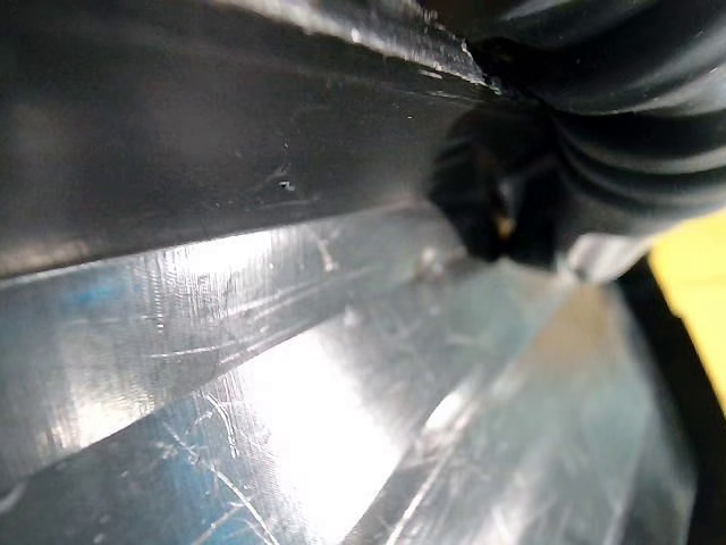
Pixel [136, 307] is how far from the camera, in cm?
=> 6.2 centimeters
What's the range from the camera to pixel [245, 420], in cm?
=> 6.6 centimeters
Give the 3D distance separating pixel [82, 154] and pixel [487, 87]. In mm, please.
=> 71 millimeters
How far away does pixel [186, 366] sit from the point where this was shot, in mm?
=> 64 millimeters
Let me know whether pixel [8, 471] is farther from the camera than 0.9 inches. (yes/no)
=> Yes
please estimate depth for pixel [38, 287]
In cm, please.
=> 4.8 centimeters
